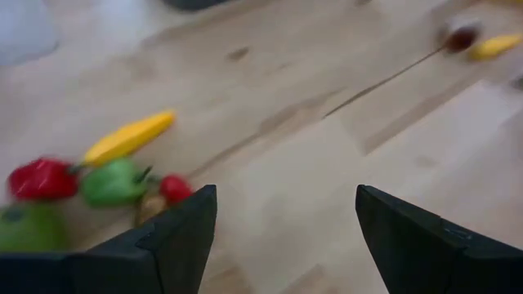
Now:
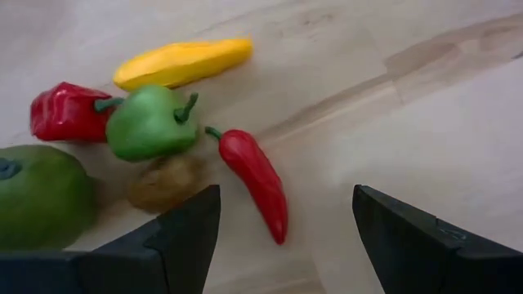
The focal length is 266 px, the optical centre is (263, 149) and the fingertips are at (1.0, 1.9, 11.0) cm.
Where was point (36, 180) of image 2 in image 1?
[33, 222]
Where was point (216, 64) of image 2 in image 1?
[152, 132]
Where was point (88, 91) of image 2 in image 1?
[61, 161]
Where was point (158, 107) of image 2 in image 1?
[123, 173]
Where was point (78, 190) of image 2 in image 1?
[57, 230]
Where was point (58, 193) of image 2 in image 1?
[47, 231]
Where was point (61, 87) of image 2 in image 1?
[40, 162]
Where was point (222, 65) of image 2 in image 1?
[156, 132]
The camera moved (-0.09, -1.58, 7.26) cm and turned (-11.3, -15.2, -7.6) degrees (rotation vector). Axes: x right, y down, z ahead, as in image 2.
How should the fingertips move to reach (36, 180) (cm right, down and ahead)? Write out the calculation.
Same point in image 1: (33, 222)
Lens distortion: small
Corrected for the turn = (33, 222) rotated by (11.3, 15.2, 7.6) degrees = (136, 139)
Parallax in x = 136 - 36 = 100 px
Pixels from centre = 136 - 263 = -127 px
Depth = (focal length * move right - pixels from centre * move ahead) / parallax = (266 * (-0.09) - (-127) * 7.26) / 100 = (-23.94 - (-922.02)) / 100 = 898.08 / 100 = 9.0 cm
Right of the camera = (x - centre x) * depth / focal length = (36 - 263) * 9.0 / 266 = -7.7 cm
Down from the camera = (y - centre y) * depth / focal length = (180 - 149) * 9.0 / 266 = 1.0 cm
From the fingertips = (right, down, depth) - fingertips = (-7.7, 1.0, 9.0) - (1.0, 1.9, 11.0) = (-8.7, -0.9, -2.0) cm
Is that point where the fingertips would close? no
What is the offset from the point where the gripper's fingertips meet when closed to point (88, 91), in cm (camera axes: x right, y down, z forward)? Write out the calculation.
Same point in image 1: (61, 161)
Lens distortion: small
Corrected for the turn = (61, 161) rotated by (11.3, 15.2, 7.6) degrees = (156, 91)
Parallax in x = 156 - 88 = 68 px
Pixels from centre = 156 - 263 = -107 px
Depth = (focal length * move right - pixels from centre * move ahead) / parallax = (266 * (-0.09) - (-107) * 7.26) / 68 = (-23.94 - (-776.82)) / 68 = 752.88 / 68 = 11.1 cm
Right of the camera = (x - centre x) * depth / focal length = (88 - 263) * 11.1 / 266 = -7.3 cm
Down from the camera = (y - centre y) * depth / focal length = (91 - 149) * 11.1 / 266 = -2.4 cm
From the fingertips = (right, down, depth) - fingertips = (-7.3, -2.4, 11.1) - (1.0, 1.9, 11.0) = (-8.3, -4.3, 0.1) cm
Is that point where the fingertips would close? no
